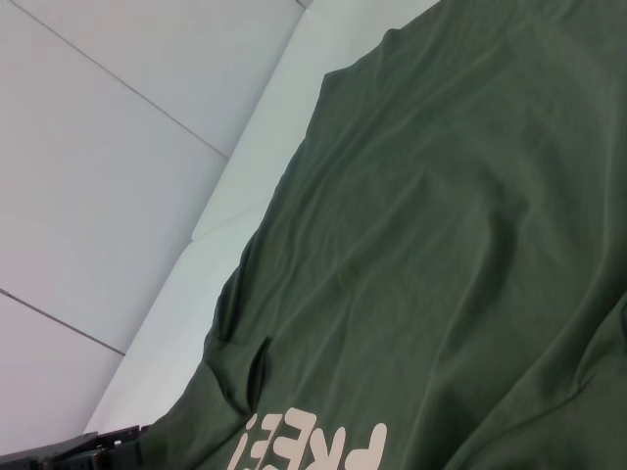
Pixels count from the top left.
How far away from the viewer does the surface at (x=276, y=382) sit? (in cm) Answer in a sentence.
The depth is 46.5cm.
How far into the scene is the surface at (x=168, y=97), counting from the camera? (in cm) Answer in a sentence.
It's roughly 102.8cm from the lens.
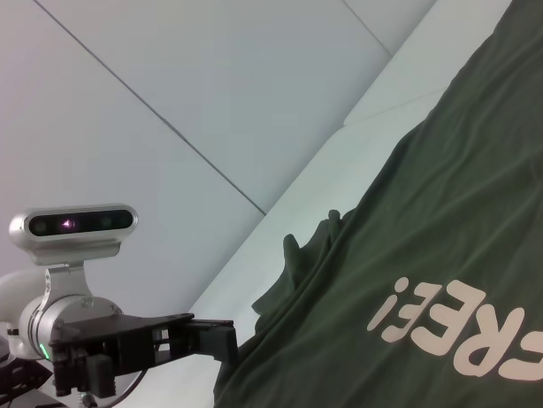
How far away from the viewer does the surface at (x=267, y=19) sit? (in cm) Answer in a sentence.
The depth is 92.5cm.
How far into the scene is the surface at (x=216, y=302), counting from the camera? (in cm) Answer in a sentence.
It's roughly 80.4cm from the lens.
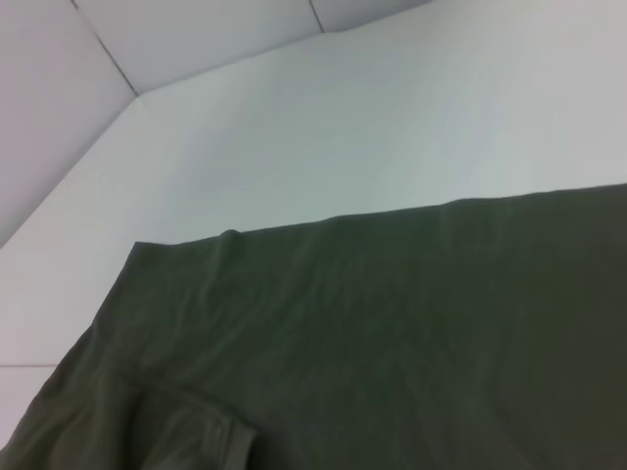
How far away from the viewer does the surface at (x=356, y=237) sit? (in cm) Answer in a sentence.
The depth is 48.5cm.
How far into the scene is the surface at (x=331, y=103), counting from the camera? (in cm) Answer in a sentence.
It's roughly 70.2cm from the lens.
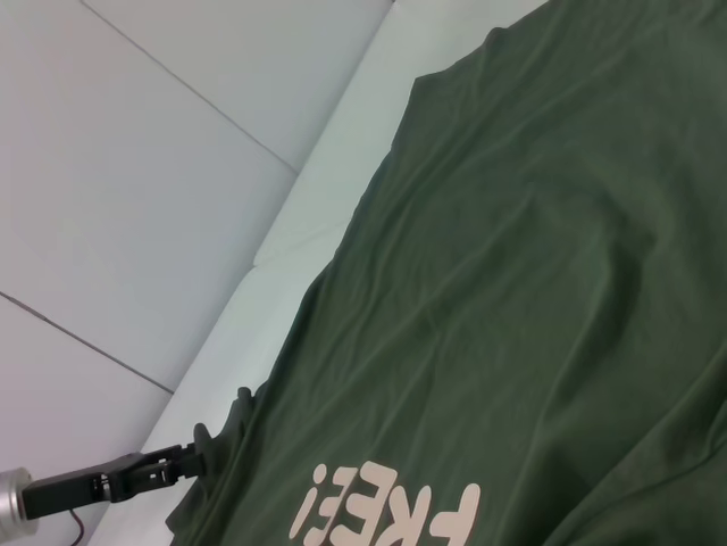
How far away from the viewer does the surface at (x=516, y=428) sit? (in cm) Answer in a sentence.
The depth is 34.3cm.
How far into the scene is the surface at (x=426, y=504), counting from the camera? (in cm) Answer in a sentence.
It's roughly 36.4cm from the lens.
